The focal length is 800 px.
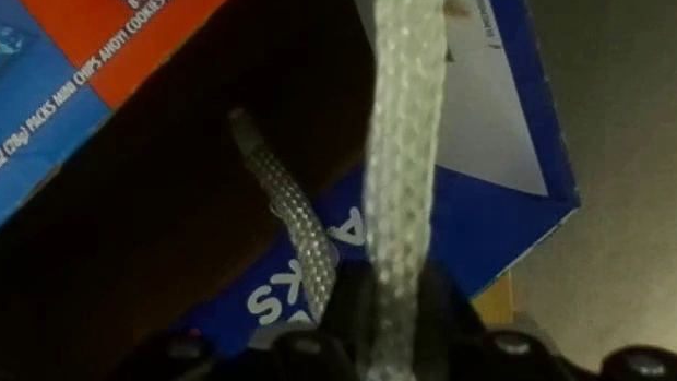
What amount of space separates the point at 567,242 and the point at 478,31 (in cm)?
226.8

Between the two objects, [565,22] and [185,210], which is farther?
[565,22]

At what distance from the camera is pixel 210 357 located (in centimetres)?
11.9

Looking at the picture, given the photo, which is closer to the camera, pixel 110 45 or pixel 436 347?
pixel 436 347

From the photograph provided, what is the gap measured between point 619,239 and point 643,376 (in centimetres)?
256.1

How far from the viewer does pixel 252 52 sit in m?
0.460

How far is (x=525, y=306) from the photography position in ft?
8.255

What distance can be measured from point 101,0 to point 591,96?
204.4 cm

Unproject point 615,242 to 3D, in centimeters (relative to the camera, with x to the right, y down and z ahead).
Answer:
(82.7, 16.0, 254.8)

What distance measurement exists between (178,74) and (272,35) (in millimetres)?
59

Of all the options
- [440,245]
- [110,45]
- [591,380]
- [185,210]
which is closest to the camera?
[591,380]

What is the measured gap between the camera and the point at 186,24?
0.201m

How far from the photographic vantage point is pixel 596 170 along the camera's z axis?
231.2 centimetres

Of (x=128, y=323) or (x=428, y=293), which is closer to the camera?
(x=428, y=293)

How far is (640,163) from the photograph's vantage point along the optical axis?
2.386 meters

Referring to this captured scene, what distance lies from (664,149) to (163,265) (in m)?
2.238

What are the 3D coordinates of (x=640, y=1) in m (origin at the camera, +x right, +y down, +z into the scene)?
(0.715, -0.453, 2.037)

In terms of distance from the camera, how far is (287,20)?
1.503ft

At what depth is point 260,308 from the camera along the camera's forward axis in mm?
343

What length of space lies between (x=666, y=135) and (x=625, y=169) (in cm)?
14.6

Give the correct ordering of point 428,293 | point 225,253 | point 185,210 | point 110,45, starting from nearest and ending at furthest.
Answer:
1. point 428,293
2. point 110,45
3. point 225,253
4. point 185,210

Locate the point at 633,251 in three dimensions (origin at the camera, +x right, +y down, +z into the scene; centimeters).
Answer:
(90.6, 19.2, 262.2)

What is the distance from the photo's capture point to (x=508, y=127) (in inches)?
11.44
